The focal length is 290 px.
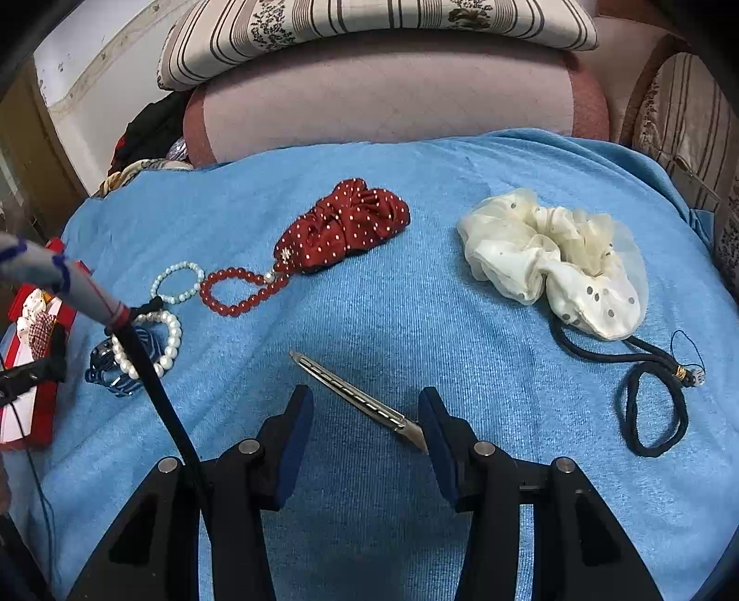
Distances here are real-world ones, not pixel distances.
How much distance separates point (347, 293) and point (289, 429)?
3.76 inches

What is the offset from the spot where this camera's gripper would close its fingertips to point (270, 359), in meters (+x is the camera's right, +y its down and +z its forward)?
(-0.053, -0.015, 0.020)

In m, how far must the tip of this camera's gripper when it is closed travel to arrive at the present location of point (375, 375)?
0.015

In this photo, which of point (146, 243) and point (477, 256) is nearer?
point (477, 256)

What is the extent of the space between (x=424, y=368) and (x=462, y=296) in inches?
2.04

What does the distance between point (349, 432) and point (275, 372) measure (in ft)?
0.170

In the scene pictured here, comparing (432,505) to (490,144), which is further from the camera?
(490,144)

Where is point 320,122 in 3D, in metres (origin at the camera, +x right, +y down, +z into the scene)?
(-0.067, -0.305, 0.358)

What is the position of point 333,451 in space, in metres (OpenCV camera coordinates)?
(-0.014, 0.060, 0.121)

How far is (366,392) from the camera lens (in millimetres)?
135

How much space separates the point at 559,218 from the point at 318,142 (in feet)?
1.257

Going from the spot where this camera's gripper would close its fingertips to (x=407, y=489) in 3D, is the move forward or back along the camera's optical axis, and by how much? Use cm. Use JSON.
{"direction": "back", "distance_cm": 2.2}

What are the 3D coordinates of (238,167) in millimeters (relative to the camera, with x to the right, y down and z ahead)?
(-190, -230, 353)

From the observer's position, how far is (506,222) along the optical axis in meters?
0.149

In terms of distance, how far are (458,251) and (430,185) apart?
93 mm

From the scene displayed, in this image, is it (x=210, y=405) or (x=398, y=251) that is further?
(x=398, y=251)

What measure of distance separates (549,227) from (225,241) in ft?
0.847

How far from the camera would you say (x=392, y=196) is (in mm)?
172

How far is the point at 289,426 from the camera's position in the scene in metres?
0.089

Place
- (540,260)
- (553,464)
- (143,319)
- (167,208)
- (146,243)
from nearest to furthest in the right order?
(553,464), (540,260), (143,319), (146,243), (167,208)

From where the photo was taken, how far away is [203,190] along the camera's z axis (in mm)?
323

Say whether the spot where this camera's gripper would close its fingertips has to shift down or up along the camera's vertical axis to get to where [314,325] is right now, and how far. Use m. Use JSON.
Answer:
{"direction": "up", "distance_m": 0.034}

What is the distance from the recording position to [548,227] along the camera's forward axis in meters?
0.139

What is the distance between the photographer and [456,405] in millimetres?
126

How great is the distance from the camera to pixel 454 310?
15.6 cm

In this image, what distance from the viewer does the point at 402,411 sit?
0.421 ft

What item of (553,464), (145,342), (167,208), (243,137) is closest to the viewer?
(553,464)
